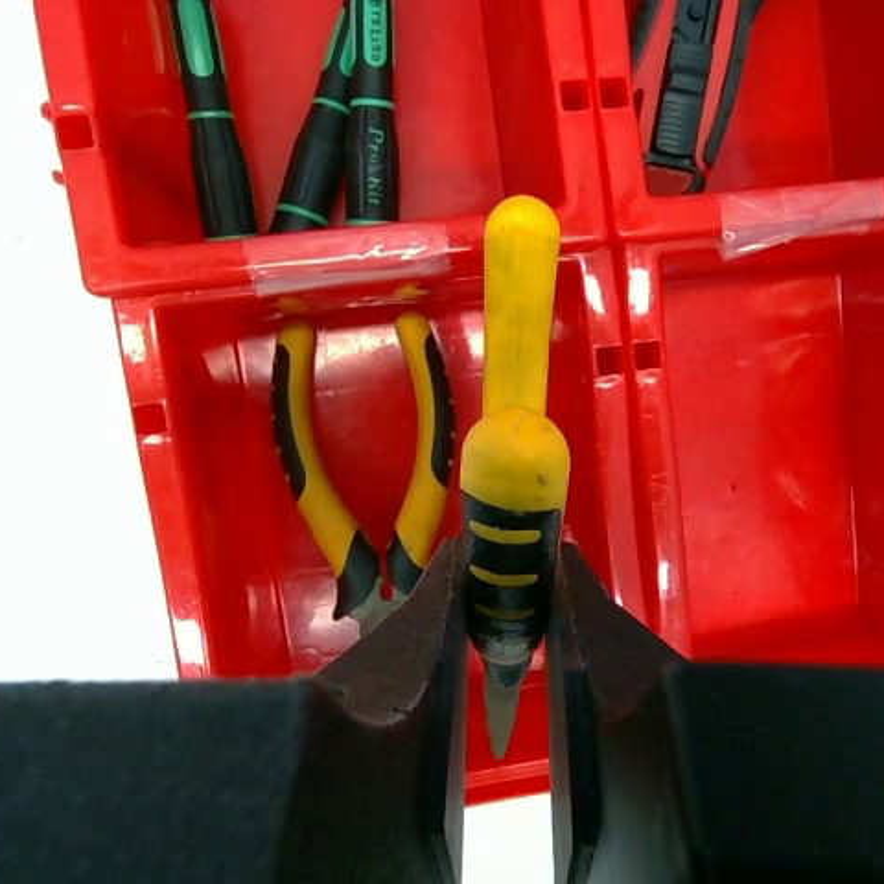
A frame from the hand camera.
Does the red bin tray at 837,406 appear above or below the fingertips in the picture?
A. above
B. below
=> A
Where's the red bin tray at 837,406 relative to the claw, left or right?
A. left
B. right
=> B
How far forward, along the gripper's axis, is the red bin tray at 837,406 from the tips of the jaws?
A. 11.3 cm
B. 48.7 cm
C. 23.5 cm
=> A
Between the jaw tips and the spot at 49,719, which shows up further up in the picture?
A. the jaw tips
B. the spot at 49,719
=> A
